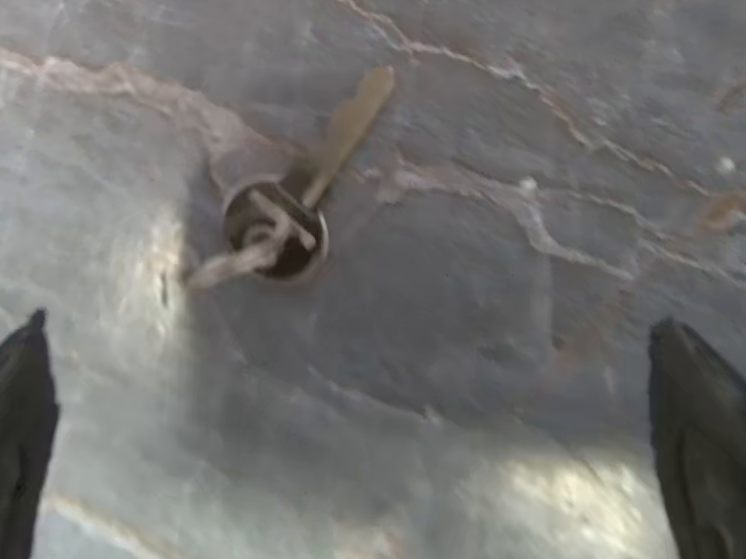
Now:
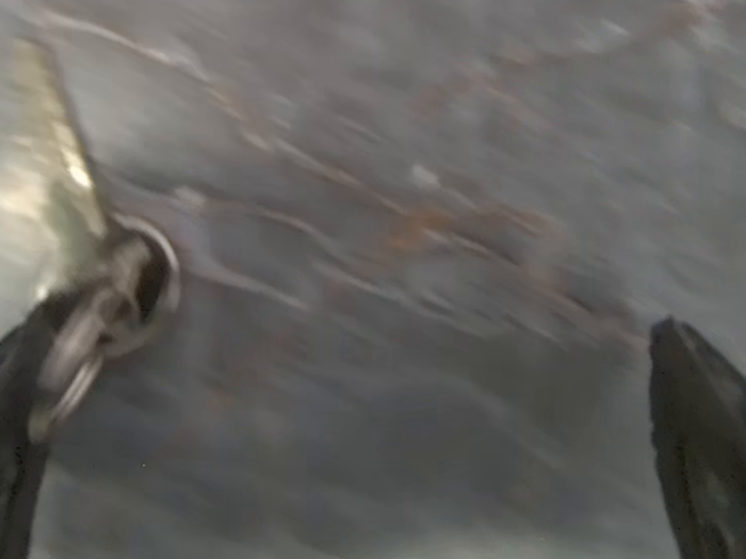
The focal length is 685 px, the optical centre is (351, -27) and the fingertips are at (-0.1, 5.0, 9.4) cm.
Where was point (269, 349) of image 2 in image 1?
[602, 313]
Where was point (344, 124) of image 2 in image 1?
[654, 122]
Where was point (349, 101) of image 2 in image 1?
[656, 102]
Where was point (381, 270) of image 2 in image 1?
[696, 246]
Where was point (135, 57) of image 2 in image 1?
[479, 73]
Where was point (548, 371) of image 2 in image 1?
out of view
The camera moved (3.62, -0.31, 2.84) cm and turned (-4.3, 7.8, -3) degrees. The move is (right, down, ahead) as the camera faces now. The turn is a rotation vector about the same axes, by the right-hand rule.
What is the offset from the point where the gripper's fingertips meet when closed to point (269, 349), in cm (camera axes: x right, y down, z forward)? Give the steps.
Same point in image 1: (602, 313)
Lens distortion: small
Without the rotation = (602, 313) rotated by (4.3, -7.8, 3) degrees = (479, 249)
Disparity in x = 479 - 269 = 210 px
Pixels from centre = 479 - 351 = 128 px
Depth = (focal length × move right - pixels from centre × move ahead) / disparity = (685 × 3.62 - 128 × 2.84) / 210 = (2479.7 - 363.52) / 210 = 2116.18 / 210 = 10.1 cm
Right of the camera ≈ -1.2 cm
Down from the camera ≈ 5.2 cm
From the fingertips = (right, down, depth) - fingertips = (-1.2, 5.2, 10.1) - (-0.1, 5.0, 9.4) = (-1.1, 0.2, 0.7) cm
Is that point where the fingertips would close? maybe
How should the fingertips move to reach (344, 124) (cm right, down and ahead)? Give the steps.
Same point in image 1: (654, 122)
Lens distortion: small
Without the rotation = (654, 122) rotated by (4.3, -7.8, 3) degrees = (539, 75)
Disparity in x = 539 - 344 = 195 px
Pixels from centre = 539 - 351 = 188 px
Depth = (focal length × move right - pixels from centre × move ahead) / disparity = (685 × 3.62 - 188 × 2.84) / 195 = (2479.7 - 533.92) / 195 = 1945.78 / 195 = 10.0 cm
Right of the camera = (x - centre x) × depth / focal length = (344 - 351) × 10.0 / 685 = -0.1 cm
Down from the camera = (y - centre y) × depth / focal length = (124 - (-27)) × 10.0 / 685 = 2.2 cm
From the fingertips = (right, down, depth) - fingertips = (-0.1, 2.2, 10.0) - (-0.1, 5.0, 9.4) = (0.0, -2.8, 0.6) cm
Is that point where the fingertips would close? no
